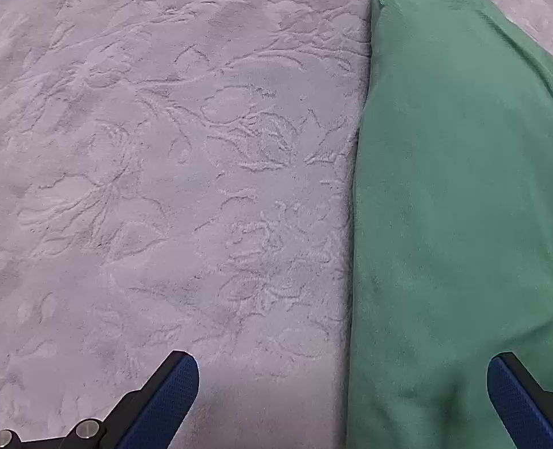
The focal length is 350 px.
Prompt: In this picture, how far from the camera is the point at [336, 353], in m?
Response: 0.173 m from the camera.

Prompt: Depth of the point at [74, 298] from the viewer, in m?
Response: Roughly 0.165 m from the viewpoint.

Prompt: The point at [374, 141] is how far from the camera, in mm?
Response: 170 mm.

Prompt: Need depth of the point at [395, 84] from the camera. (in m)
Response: Approximately 0.166 m.

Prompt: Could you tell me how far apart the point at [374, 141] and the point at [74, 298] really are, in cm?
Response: ~17.9 cm

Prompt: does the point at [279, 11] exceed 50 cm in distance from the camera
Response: Nope.

